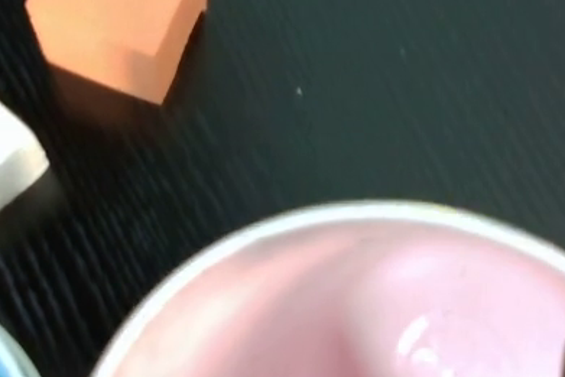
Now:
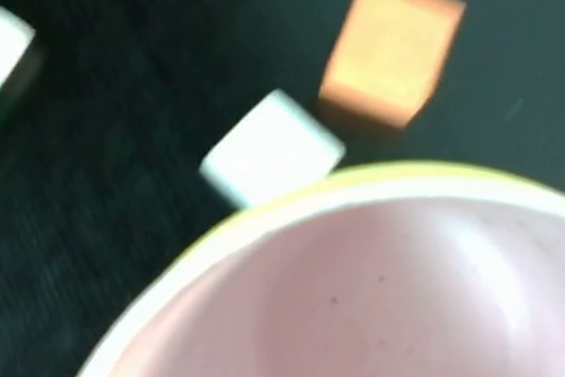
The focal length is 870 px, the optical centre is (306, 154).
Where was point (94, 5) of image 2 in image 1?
out of view
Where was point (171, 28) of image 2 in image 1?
out of view
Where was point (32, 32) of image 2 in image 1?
out of view
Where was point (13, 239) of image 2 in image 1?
out of view
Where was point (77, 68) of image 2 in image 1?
out of view
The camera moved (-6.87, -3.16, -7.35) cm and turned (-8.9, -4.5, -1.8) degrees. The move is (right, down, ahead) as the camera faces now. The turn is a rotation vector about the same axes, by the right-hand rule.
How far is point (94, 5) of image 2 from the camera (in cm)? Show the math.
In image 1: out of view, so can't triangulate
Estimated depth ≈ 33.3 cm
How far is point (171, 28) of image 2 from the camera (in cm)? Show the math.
In image 1: out of view, so can't triangulate
Estimated depth ≈ 33.3 cm
